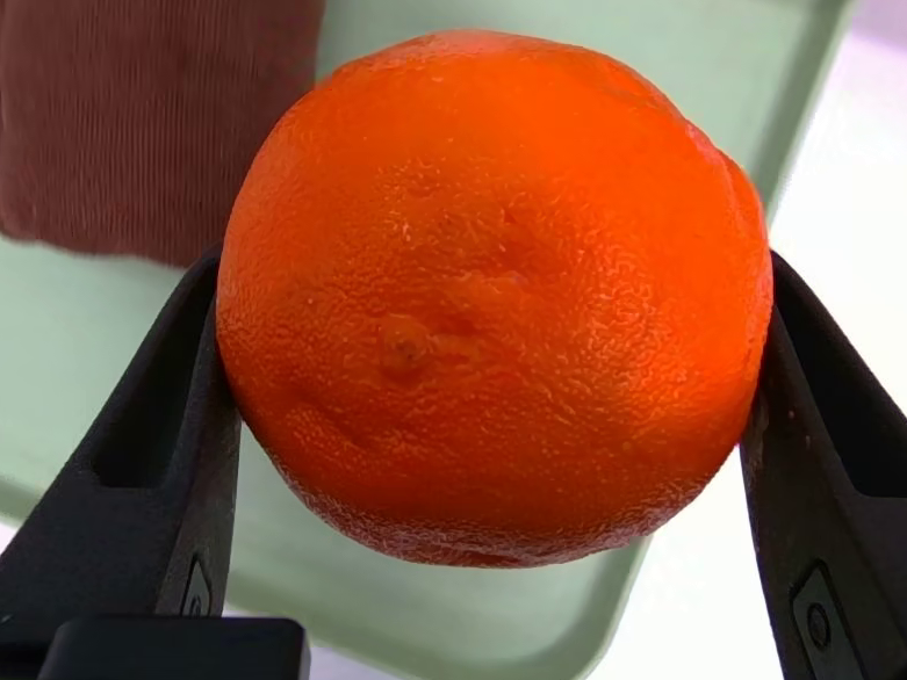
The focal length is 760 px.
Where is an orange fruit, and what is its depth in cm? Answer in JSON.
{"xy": [496, 287], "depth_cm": 7.6}
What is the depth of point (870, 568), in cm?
6.8
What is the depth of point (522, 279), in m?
0.076
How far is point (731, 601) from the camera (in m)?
0.231
